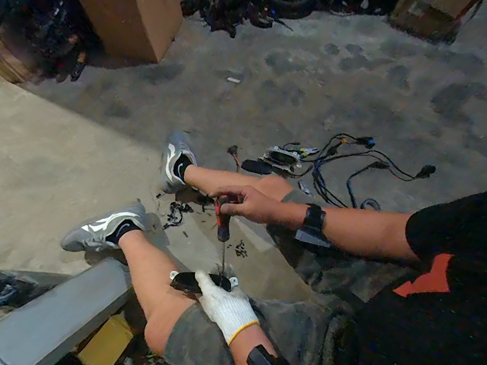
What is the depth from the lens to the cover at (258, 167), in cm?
95.5
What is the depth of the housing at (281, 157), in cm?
93.5
